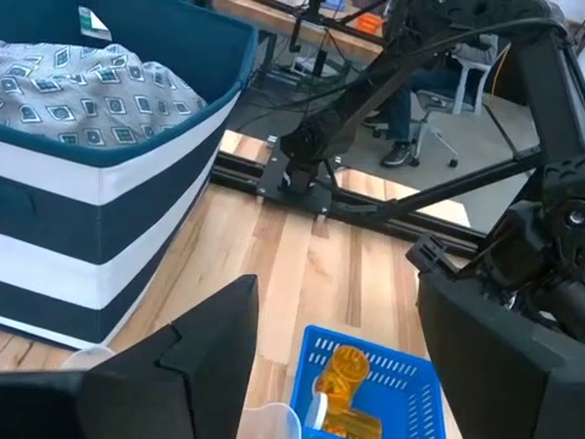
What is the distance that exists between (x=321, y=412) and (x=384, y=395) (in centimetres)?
11.4

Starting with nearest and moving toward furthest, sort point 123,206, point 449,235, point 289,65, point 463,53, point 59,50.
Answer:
point 123,206, point 59,50, point 449,235, point 463,53, point 289,65

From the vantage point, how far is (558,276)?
0.372 m

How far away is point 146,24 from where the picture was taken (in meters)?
0.549

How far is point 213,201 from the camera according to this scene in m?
0.643

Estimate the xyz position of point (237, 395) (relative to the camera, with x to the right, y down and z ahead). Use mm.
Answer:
(-12, 38, 86)

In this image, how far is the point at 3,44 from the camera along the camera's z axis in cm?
41.0

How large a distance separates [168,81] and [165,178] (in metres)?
0.173

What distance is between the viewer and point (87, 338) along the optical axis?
15.12 inches

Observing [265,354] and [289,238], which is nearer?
[265,354]

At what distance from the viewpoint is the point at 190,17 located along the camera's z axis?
53.4 cm

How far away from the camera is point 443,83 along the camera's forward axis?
2366 millimetres

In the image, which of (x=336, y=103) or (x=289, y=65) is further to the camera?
(x=289, y=65)

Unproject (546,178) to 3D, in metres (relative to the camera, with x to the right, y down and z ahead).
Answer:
(0.242, -0.039, 0.363)

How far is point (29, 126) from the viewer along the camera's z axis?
1.177 ft

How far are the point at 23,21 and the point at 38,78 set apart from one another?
0.157 metres

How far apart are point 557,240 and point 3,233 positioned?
0.471 metres

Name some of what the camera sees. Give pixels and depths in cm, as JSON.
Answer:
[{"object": "blue slotted basket", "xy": [405, 373], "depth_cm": 43.9}]
